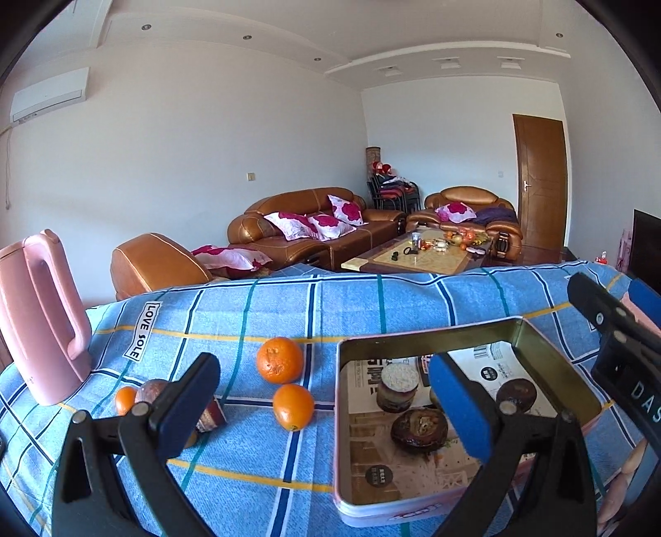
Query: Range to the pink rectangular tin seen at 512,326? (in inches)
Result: Roughly 8.3 in.
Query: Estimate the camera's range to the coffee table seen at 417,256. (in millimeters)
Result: Roughly 1539 mm.
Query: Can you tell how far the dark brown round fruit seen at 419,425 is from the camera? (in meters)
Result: Roughly 0.146 m.
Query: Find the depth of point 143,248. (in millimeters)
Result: Roughly 955 mm.
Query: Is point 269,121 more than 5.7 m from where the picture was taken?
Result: No.
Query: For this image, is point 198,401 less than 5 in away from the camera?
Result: Yes.
